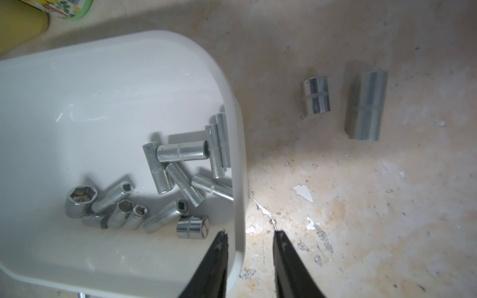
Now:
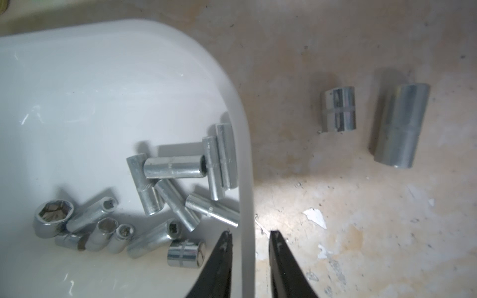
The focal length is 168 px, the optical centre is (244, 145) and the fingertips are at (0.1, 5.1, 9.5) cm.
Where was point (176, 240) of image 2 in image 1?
[183, 216]
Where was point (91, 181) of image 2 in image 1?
[111, 169]
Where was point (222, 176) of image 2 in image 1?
[222, 157]
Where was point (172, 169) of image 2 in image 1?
[180, 153]
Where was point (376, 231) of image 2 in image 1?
[356, 202]
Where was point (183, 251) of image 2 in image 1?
[190, 225]
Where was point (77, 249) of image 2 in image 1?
[100, 228]
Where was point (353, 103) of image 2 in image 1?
[326, 89]
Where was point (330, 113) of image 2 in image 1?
[308, 99]
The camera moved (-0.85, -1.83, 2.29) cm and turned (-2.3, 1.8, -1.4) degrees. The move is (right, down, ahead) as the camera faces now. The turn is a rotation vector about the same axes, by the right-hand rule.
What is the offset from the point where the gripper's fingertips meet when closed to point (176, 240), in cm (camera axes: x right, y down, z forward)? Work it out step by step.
In image 1: (183, 216)
Lens distortion: small
With the camera's turn undone = (183, 216) rotated by (2.3, -1.8, 1.4) degrees = (176, 207)
Shift in y = 207 - 240 = -33 px
Pixels from centre = 207 - 145 = 62 px
Depth = (focal length * move down - pixels from centre * move ahead) / shift = (168 * (-1.83) - 62 * 2.29) / (-33) = (-307.44 - 141.98) / (-33) = -449.42 / (-33) = 13.6 cm
Right of the camera ≈ -5.6 cm
Down from the camera ≈ 7.2 cm
Offset = (right, down, depth) - fingertips = (-5.6, 7.2, 13.6) - (0.1, 5.1, 9.5) = (-5.7, 2.1, 4.1) cm
Would the fingertips close on that exact spot? no
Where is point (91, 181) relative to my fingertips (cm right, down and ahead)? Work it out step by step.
In image 1: (111, 169)
Lens distortion: small
With the camera's turn undone = (111, 169) rotated by (2.3, -1.8, 1.4) degrees = (102, 159)
Shift in y = 159 - 181 = -22 px
Pixels from centre = 159 - 145 = 14 px
Depth = (focal length * move down - pixels from centre * move ahead) / shift = (168 * (-1.83) - 14 * 2.29) / (-22) = (-307.44 - 32.06) / (-22) = -339.5 / (-22) = 15.4 cm
Right of the camera ≈ -14.2 cm
Down from the camera ≈ 3.1 cm
Offset = (right, down, depth) - fingertips = (-14.2, 3.1, 15.4) - (0.1, 5.1, 9.5) = (-14.3, -2.0, 5.9) cm
Would the fingertips close on that exact spot? no
